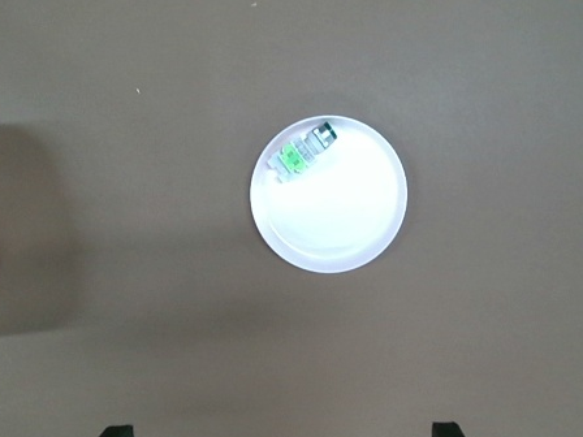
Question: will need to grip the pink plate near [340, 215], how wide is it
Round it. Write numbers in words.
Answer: nineteen centimetres

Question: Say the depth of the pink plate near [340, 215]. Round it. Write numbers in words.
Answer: sixty-one centimetres

